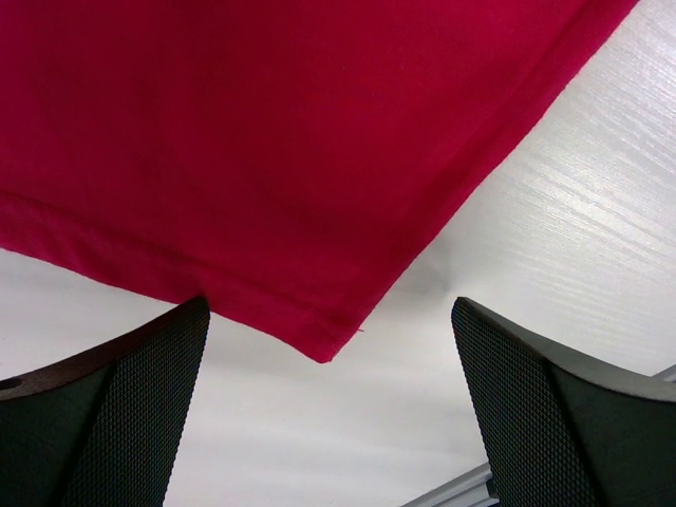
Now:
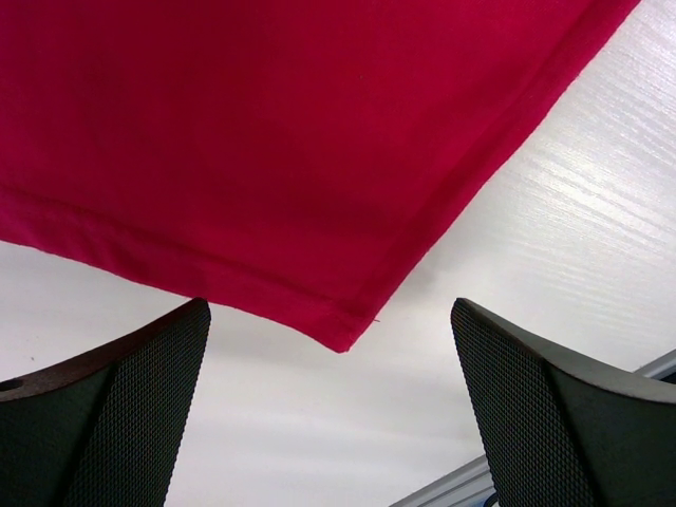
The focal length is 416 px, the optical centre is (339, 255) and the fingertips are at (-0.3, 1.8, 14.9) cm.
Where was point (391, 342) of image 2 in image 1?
[382, 354]
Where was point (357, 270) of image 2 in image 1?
[341, 277]
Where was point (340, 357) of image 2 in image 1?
[324, 368]
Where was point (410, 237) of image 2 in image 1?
[398, 243]
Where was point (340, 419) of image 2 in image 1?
[327, 432]
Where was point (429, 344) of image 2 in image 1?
[420, 357]
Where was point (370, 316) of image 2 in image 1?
[354, 325]
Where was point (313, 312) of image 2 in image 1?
[293, 320]
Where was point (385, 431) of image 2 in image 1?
[374, 444]
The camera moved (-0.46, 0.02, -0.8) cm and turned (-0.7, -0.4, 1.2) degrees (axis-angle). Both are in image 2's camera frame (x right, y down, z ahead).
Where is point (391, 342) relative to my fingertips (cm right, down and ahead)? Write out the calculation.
In image 1: (382, 354)
Lens distortion: small
Without the rotation = (382, 354) rotated by (0.7, 0.4, -1.2) degrees = (387, 348)
Parallax in y = 348 - 342 = 6 px, too small to triangulate
Estimated depth ≈ 19.0 cm
Right of the camera = (x - centre x) × depth / focal length = (391 - 339) × 19.0 / 416 = 2.4 cm
Down from the camera = (y - centre y) × depth / focal length = (342 - 255) × 19.0 / 416 = 4.0 cm
From the fingertips = (right, down, depth) - fingertips = (2.4, 4.0, 19.0) - (-0.3, 1.8, 14.9) = (2.7, 2.2, 4.1) cm
Would the fingertips close on that exact spot? no
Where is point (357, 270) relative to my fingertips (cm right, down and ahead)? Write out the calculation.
In image 1: (341, 277)
Lens distortion: small
Without the rotation = (341, 277) rotated by (0.7, 0.4, -1.2) degrees = (344, 272)
Parallax in x = 344 - 357 = -13 px
Pixels from centre = 344 - 339 = 5 px
Depth = (focal length × move right - pixels from centre × move ahead) / parallax = (416 × (-0.46) - 5 × (-0.8)) / (-13) = (-191.36 - (-4)) / (-13) = -187.36 / (-13) = 14.4 cm
Right of the camera = (x - centre x) × depth / focal length = (357 - 339) × 14.4 / 416 = 0.6 cm
Down from the camera = (y - centre y) × depth / focal length = (270 - 255) × 14.4 / 416 = 0.5 cm
From the fingertips = (right, down, depth) - fingertips = (0.6, 0.5, 14.4) - (-0.3, 1.8, 14.9) = (0.9, -1.3, -0.5) cm
Would the fingertips close on that exact spot? maybe
